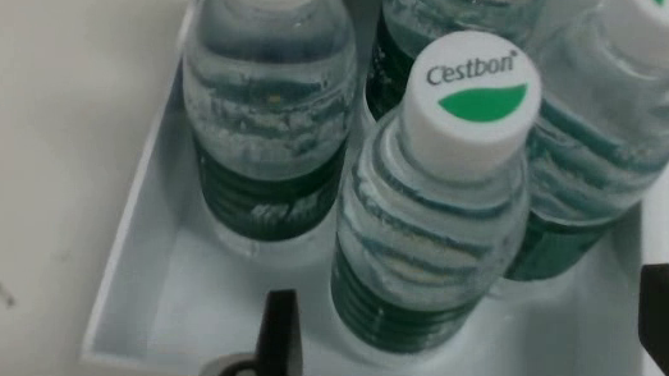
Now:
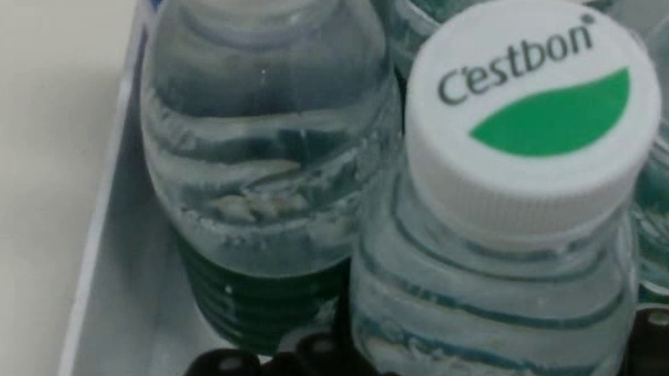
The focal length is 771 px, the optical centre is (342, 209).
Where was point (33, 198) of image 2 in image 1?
[103, 90]
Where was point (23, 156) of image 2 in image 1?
[98, 56]
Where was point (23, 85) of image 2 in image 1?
out of view
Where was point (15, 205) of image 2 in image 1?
[89, 93]
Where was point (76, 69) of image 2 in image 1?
out of view
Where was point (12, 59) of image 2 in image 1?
out of view
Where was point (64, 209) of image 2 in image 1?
[126, 101]
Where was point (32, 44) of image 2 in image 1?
out of view
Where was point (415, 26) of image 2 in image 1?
out of view
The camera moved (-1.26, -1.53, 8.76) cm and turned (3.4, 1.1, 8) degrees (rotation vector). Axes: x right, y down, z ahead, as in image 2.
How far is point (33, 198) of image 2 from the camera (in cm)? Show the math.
In image 1: (103, 90)
Lens distortion: small
Corrected for the turn = (103, 90) rotated by (-3.4, -1.1, -8) degrees = (77, 171)
Parallax in x = 77 - 33 = 44 px
Pixels from centre = 77 - 342 = -265 px
Depth = (focal length * move right - pixels from centre * move ahead) / parallax = (771 * (-1.26) - (-265) * 8.76) / 44 = (-971.46 - (-2321.4)) / 44 = 1349.94 / 44 = 30.7 cm
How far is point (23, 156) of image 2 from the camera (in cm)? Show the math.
In image 1: (98, 56)
Lens distortion: small
Corrected for the turn = (98, 56) rotated by (-3.4, -1.1, -8) degrees = (68, 138)
Parallax in x = 68 - 23 = 45 px
Pixels from centre = 68 - 342 = -274 px
Depth = (focal length * move right - pixels from centre * move ahead) / parallax = (771 * (-1.26) - (-274) * 8.76) / 45 = (-971.46 - (-2400.24)) / 45 = 1428.78 / 45 = 31.8 cm
